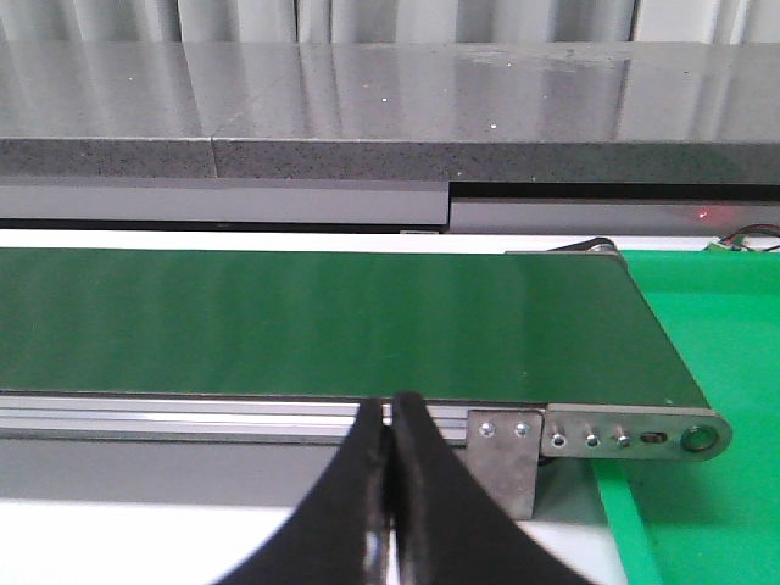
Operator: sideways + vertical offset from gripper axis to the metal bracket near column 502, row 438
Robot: 0.050 m to the right; 0.095 m down
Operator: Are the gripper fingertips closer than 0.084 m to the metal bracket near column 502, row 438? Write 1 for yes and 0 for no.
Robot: 0
